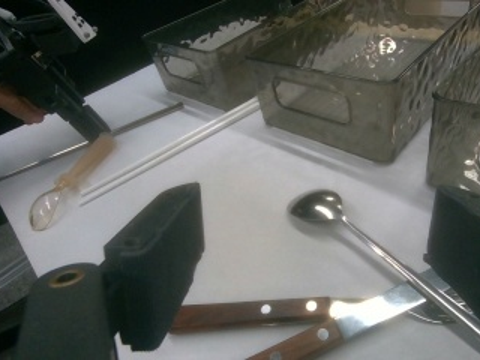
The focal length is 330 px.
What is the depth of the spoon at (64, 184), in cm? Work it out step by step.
Physical size ≈ 12.4 cm
Opposite edges: (31, 225), (107, 134)
Size in the image = sqrt((107 - 31)^2 + (225 - 134)^2) = 119 px
Distance from the camera = focal length * physical size / size in the image = 330 * 12.4 / 119 = 34.4 cm
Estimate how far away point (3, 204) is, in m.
0.34
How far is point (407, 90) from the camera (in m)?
0.24
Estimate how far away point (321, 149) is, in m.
0.31
